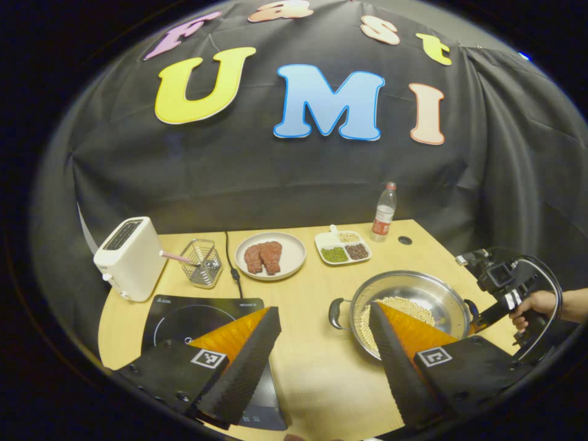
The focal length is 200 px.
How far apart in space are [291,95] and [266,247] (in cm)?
55.8

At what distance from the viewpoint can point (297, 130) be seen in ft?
1.895

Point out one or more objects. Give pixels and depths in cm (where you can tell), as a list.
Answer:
- induction cooktop (197, 318): 33.5 cm
- wire basket (201, 263)
- pot (411, 305): 37.6 cm
- table (320, 373)
- bottle (384, 213): 60.9 cm
- divided dish (343, 248): 60.9 cm

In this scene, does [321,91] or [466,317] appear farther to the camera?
[321,91]

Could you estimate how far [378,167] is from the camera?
2.208 feet

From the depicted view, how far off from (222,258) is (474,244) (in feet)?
3.848

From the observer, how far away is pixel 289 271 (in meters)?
0.509

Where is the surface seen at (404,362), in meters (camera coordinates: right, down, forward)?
(0.048, 0.075, 0.056)

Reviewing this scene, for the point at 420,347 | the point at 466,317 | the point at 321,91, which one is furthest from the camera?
the point at 321,91

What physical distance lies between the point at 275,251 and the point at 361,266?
0.268 metres

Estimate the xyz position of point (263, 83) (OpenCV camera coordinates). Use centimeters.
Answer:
(-11.6, -49.2, 47.3)

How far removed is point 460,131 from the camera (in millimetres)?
572

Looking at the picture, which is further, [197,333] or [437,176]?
[437,176]

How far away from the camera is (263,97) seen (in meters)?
0.501

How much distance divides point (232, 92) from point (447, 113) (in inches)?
34.63

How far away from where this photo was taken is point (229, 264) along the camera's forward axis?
53.6 cm

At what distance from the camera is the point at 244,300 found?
1.295ft

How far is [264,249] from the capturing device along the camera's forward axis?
1.929 ft
